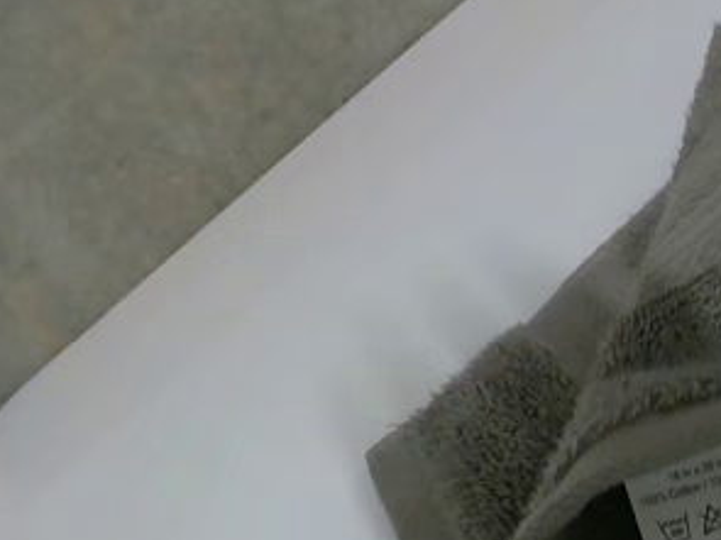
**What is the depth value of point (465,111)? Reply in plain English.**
Around 0.496 meters.

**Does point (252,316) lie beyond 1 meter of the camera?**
No

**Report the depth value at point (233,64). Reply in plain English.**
0.609 meters, roughly.

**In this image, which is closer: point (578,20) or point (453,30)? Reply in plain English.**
Point (578,20) is in front.

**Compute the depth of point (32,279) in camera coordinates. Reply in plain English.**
Close to 0.628 meters.

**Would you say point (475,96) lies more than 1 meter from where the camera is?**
No

